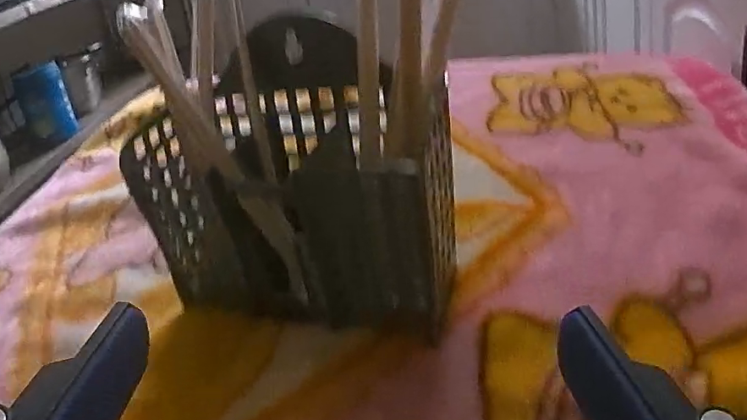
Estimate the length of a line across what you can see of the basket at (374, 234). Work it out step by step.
Real size ≈ 17.4 cm
Edge pixels: (276, 315), (308, 15)
Size in the image = √((308 - 276)² + (315 - 15)²) = 302 px
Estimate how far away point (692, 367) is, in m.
0.201
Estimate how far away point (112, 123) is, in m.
0.660
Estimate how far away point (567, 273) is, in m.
0.287
